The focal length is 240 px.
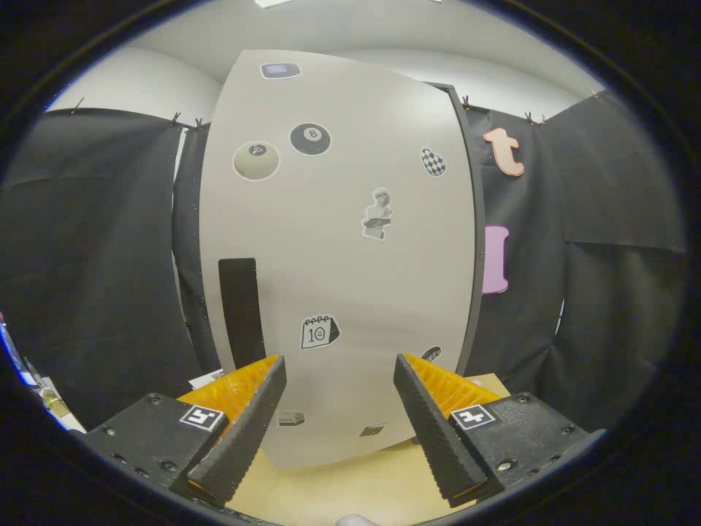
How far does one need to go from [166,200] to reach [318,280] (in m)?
1.050

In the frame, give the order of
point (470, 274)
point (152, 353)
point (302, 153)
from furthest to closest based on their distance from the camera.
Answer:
point (152, 353), point (470, 274), point (302, 153)

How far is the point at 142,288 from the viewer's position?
0.695 metres

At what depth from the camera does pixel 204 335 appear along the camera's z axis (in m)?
0.935

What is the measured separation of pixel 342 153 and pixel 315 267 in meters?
0.158

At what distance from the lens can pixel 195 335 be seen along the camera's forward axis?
0.944 metres

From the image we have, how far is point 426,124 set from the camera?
0.296m

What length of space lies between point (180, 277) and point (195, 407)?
113.1cm

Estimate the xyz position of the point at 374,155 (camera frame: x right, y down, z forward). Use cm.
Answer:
(3.3, -15.6, 26.9)

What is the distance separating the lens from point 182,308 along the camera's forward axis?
36.64 inches

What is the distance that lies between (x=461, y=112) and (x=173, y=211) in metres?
1.219

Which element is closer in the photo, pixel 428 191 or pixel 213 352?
pixel 428 191

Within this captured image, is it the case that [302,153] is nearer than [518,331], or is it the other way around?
[302,153]

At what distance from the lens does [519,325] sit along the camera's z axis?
0.855m

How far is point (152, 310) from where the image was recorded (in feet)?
2.422

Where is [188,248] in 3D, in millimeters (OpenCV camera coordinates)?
(-747, -83, 898)

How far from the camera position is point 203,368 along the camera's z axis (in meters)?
0.970

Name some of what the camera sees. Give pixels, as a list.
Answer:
- light wooden tabletop (334, 490)
- shoe cabinet (372, 278)
- black vertical handle strip (240, 310)
